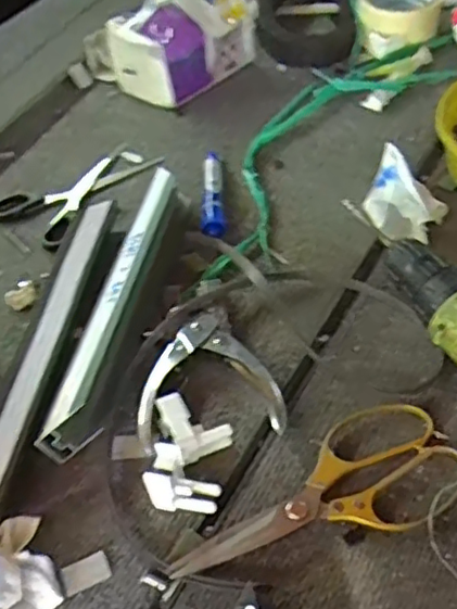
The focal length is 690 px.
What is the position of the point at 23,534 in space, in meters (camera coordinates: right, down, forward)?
(-0.125, 0.140, 0.416)

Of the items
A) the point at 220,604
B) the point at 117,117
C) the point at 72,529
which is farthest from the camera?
the point at 117,117

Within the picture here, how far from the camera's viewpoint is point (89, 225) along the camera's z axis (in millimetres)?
602

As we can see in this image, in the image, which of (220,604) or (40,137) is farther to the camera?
(40,137)

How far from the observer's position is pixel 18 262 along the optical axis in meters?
0.63

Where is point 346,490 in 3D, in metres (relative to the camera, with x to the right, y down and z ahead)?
(0.077, 0.121, 0.442)

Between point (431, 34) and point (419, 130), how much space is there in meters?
0.22

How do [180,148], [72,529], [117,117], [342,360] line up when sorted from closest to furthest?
1. [72,529]
2. [342,360]
3. [180,148]
4. [117,117]

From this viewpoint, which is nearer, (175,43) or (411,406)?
(411,406)

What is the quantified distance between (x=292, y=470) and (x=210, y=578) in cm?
9.4

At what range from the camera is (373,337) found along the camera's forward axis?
53.9 cm

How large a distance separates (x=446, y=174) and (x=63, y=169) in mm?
386

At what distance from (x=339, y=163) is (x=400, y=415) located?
307mm

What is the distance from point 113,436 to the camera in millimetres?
482

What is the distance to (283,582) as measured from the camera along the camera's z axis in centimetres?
40.9

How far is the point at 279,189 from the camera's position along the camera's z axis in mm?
680

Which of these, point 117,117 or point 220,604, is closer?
point 220,604

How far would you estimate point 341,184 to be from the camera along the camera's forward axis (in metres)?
0.67

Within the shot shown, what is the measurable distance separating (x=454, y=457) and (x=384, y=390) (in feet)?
0.23

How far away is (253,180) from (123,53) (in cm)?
24.2

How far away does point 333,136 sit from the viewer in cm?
74.9

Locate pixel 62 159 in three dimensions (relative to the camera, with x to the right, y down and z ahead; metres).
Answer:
(-0.175, -0.152, 0.751)

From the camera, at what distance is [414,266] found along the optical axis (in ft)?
1.74
